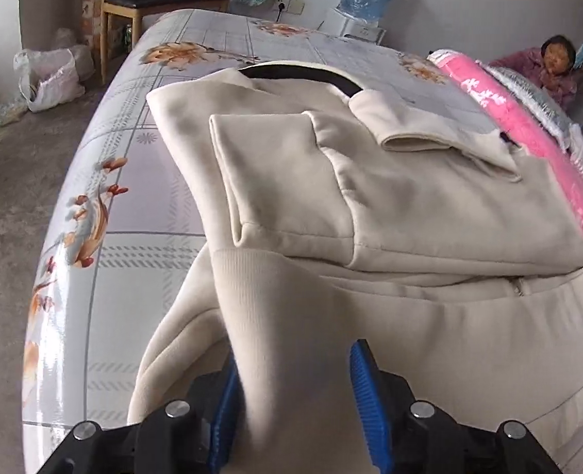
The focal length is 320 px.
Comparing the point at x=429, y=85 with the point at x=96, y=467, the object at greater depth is the point at x=429, y=85.
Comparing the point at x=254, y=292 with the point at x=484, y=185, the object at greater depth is the point at x=484, y=185.
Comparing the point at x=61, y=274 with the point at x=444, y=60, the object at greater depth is the point at x=444, y=60.
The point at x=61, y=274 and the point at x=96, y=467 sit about 11.5 cm from each other.
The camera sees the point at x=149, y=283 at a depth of 13.9 cm.
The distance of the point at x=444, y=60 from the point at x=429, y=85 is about 29.8 cm.
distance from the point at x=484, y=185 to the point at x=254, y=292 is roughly 27.0 cm
